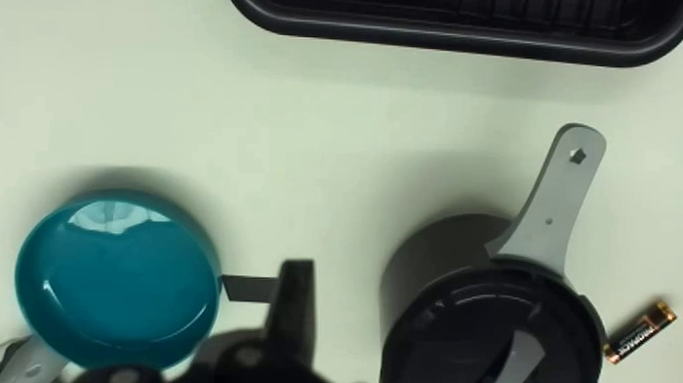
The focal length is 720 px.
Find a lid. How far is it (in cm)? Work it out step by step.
Location: (491, 362)
Edges: (382, 357), (600, 357)
Size in the image = 600 − 382 = 218 px
Real size ≈ 11.1 cm
Distance from the camera = focal length × real size ÷ size in the image = 720 × 11.1 ÷ 218 = 36.7 cm
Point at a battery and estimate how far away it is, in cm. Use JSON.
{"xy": [651, 323], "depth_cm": 44.3}
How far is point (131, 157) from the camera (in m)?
0.406
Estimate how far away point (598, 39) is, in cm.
36.8
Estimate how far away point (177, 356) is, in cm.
43.1
